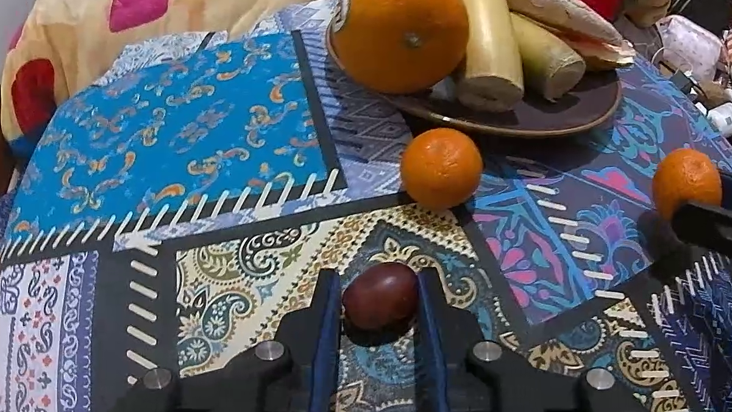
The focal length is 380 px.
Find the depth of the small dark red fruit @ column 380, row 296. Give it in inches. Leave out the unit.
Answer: 4.4
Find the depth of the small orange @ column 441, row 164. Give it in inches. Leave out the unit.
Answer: 5.5
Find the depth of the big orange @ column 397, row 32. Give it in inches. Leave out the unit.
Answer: 5.6
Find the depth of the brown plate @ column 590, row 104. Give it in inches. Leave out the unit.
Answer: 7.6
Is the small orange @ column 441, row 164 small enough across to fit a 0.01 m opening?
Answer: no
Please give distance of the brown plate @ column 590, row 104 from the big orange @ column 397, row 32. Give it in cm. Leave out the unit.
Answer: 12.9
